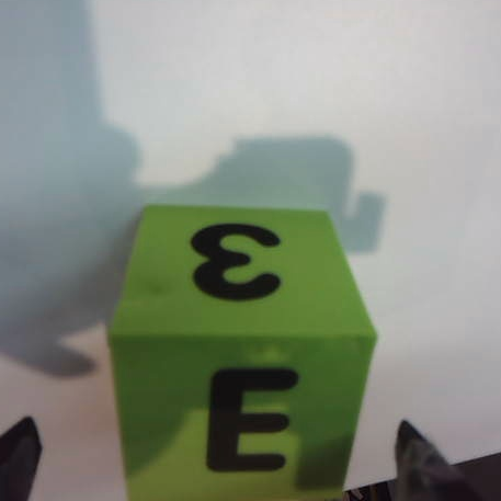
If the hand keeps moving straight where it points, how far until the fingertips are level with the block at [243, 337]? 7 mm more.
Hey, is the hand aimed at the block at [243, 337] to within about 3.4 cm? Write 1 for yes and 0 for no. 1
